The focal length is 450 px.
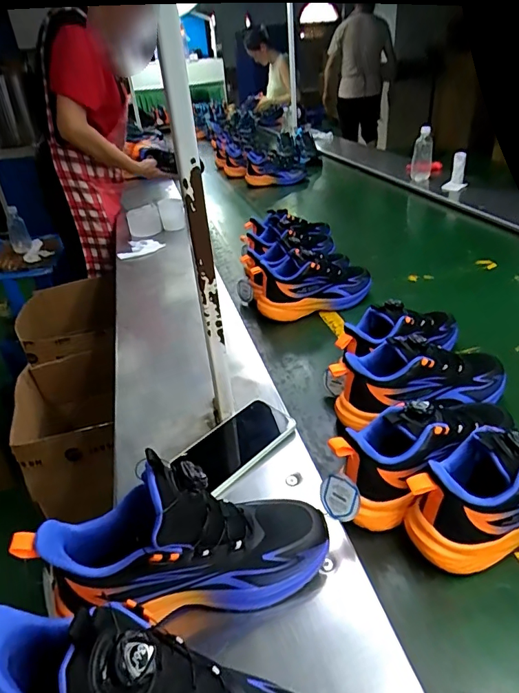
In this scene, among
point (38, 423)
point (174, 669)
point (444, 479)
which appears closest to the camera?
point (174, 669)

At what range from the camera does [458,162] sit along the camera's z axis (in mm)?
1532

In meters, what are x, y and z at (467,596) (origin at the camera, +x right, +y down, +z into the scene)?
(0.195, 0.235, 0.426)

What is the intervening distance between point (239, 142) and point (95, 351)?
51.84 inches

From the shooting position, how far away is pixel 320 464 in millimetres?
576

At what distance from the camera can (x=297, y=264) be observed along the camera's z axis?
86.0 cm

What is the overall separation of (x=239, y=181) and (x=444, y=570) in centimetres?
175.2

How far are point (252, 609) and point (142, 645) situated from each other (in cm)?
17.1

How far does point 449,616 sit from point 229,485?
0.25 metres

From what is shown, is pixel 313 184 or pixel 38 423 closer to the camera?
pixel 38 423

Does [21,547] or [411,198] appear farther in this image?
[411,198]

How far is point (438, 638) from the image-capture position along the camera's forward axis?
40.0cm

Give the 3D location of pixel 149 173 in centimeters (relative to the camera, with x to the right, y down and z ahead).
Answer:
(-37.8, -59.4, 155.6)

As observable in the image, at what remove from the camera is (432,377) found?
579 mm

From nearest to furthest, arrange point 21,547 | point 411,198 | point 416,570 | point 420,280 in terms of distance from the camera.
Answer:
point 21,547, point 416,570, point 420,280, point 411,198

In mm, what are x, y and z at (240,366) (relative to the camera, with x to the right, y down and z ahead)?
(-32, 33, 755)

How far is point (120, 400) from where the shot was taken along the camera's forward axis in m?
0.64

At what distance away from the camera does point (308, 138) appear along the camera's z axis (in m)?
2.10

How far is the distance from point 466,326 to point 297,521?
752mm

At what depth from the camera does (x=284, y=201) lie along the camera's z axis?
166.6 cm

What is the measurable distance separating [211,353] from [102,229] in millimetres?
1115

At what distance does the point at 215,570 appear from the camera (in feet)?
1.24
